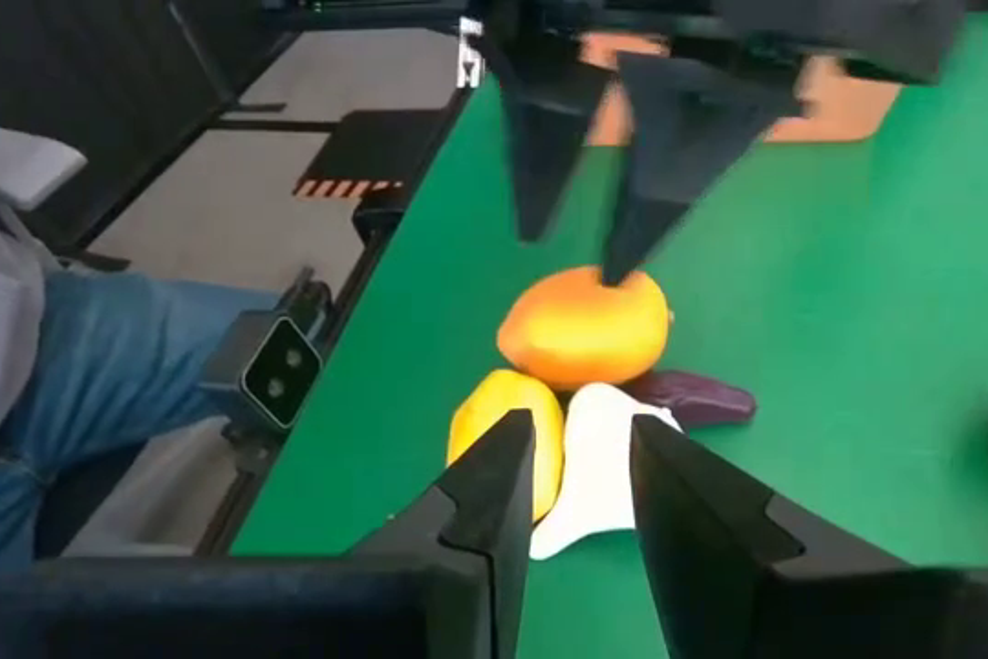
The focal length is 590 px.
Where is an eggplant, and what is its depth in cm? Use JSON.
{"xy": [701, 399], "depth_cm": 25.1}
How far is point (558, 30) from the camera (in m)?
0.211
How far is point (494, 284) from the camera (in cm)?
33.8
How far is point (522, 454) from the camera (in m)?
0.085
